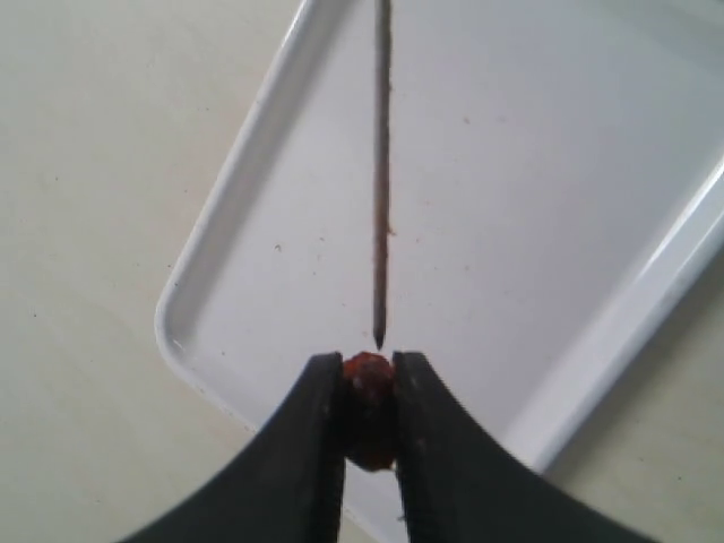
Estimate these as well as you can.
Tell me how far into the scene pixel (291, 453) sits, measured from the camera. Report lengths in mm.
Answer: 79 mm
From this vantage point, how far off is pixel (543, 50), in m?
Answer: 0.221 m
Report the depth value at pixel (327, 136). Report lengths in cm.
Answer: 25.6 cm
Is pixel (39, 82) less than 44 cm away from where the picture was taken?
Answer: yes
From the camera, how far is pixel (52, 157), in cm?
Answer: 31.6 cm
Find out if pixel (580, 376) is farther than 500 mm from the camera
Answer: no
